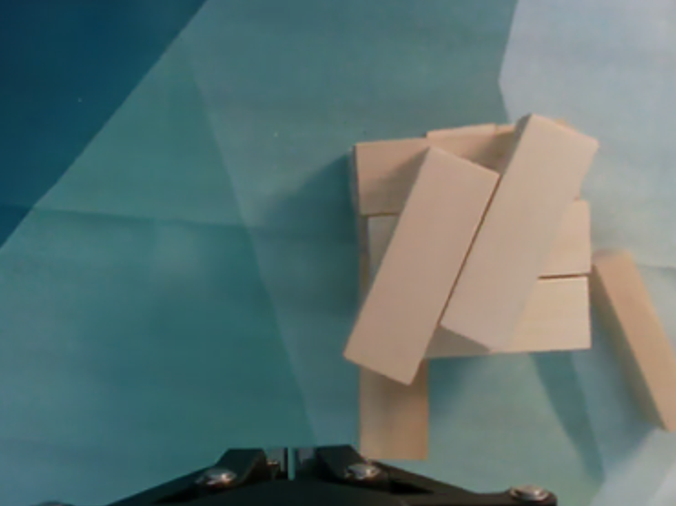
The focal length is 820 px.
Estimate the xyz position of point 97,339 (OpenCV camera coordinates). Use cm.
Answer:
(-10.5, 3.8, 35.3)

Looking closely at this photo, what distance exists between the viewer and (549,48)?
357mm

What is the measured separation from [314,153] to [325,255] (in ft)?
0.15

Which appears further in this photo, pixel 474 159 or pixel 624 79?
pixel 624 79

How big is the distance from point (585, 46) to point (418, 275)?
0.496 feet

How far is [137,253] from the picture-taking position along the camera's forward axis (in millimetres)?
352

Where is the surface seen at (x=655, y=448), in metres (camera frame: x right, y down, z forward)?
(0.139, 0.086, 0.370)

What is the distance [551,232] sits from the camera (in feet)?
0.90

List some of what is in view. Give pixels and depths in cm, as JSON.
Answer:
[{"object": "loose block", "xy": [644, 337], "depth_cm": 34.2}]

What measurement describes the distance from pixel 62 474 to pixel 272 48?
0.21 m

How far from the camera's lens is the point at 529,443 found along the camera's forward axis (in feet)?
1.20

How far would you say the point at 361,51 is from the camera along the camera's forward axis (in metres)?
0.35

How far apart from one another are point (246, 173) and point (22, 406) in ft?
0.46

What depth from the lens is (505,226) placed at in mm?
273

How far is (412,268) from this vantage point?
271 mm

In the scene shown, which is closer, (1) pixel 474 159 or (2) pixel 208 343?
(1) pixel 474 159

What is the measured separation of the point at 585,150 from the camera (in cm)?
27.2
